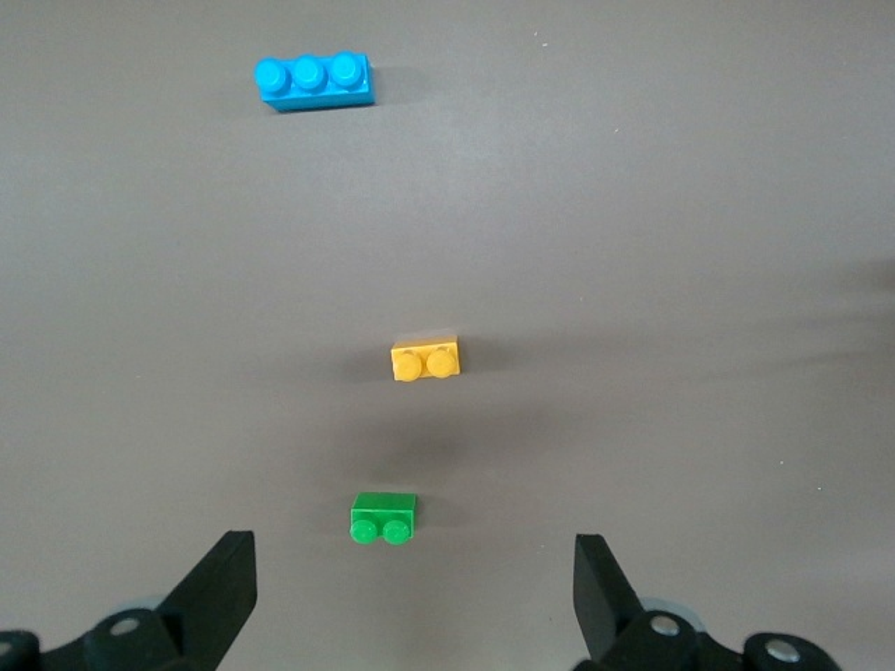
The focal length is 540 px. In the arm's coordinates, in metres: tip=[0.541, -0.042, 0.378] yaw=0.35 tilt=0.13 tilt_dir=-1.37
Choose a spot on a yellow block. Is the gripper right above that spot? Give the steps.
Yellow block: pixel (434, 357)
Where the gripper would land: (449, 319)
Offset right in the picture ~ -0.013 m
Offset up in the picture ~ -0.028 m
Picture right, in the arm's axes = (cos(yaw), sin(yaw)) = (cos(0.35), sin(0.35)) = (0.939, 0.343)
Picture up, in the arm's axes = (-sin(yaw), cos(yaw)) = (-0.343, 0.939)
Move = offset right * picture right + offset up * picture up = -0.013 * (0.939, 0.343) + (-0.028) * (-0.343, 0.939) = (-0.003, -0.031) m
New position = tip + move = (0.541, -0.042) + (-0.003, -0.031) = (0.538, -0.073) m
Length of the move = sqrt((-0.003)**2 + (-0.031)**2) = 0.031 m
Lined up (within 0.02 m)? 0.031 >= 0.02, so no
